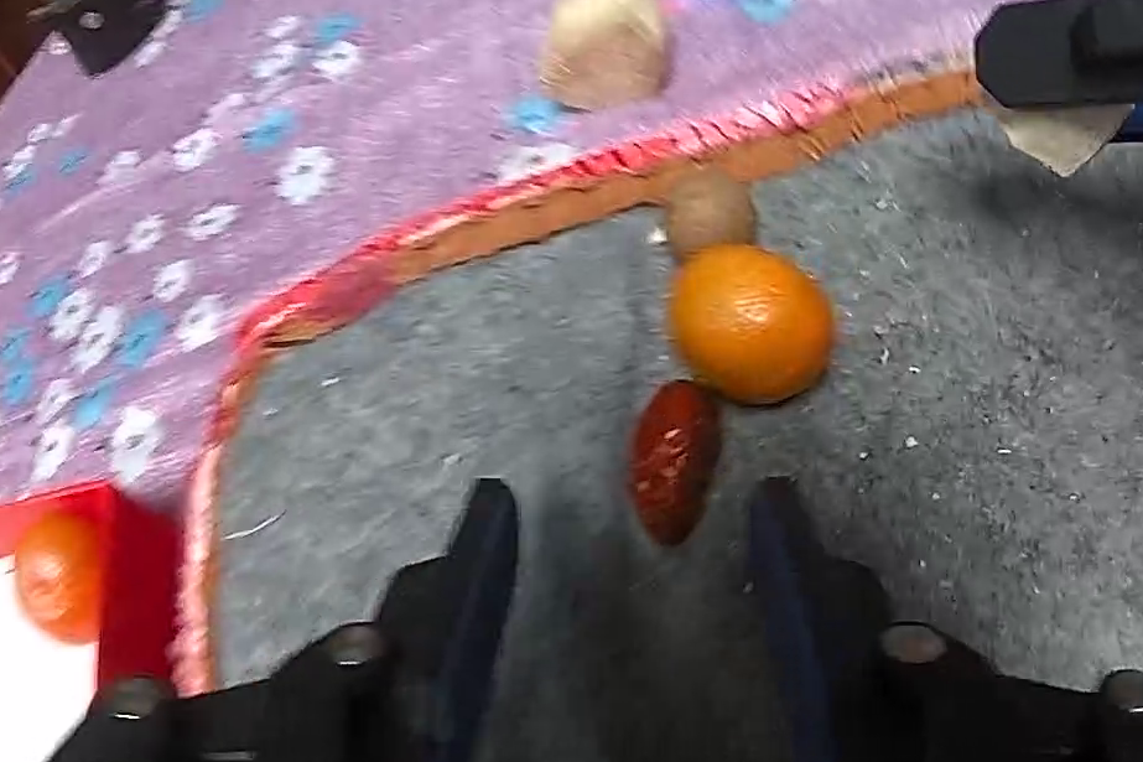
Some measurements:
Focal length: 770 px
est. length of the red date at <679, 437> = 0.03 m
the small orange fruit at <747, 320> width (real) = 0.03 m
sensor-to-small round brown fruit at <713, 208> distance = 0.17 m
